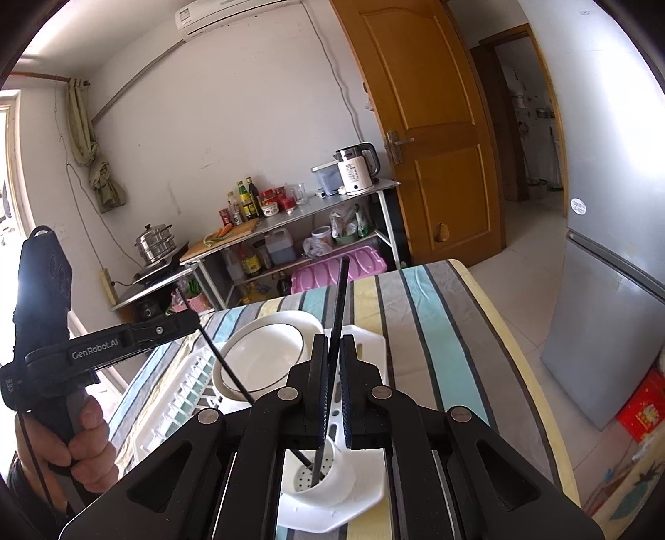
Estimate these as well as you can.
Q1. What distance is there between the spot at 132,406 and the spot at 508,285?
A. 1.82m
B. 2.57m
A1. A

Q2. What distance is there between the spot at 212,186 and the spot at 360,134?
A. 1.03m
B. 0.47m
C. 0.69m
A2. A

Q3. What distance is there between the spot at 148,240 and the spot at 524,131?
A. 3.83m
B. 7.20m
A3. A

Q4. The spot at 360,134 and the spot at 132,406: which of them is farther from the lens?
A. the spot at 360,134
B. the spot at 132,406
A4. A

Q5. Which is closer: the spot at 524,131, the spot at 212,186?
A. the spot at 212,186
B. the spot at 524,131
A5. A

Q6. At what distance from the camera does the spot at 148,240 appear?
A. 2.37m
B. 4.58m
C. 1.22m
A6. C

Q7. Is the spot at 508,285 out past 2.1m from the camera?
A. Yes
B. No
A7. B

Q8. Tell me if the spot at 221,277 is beyond 3m from the camera.
A. No
B. Yes
A8. A

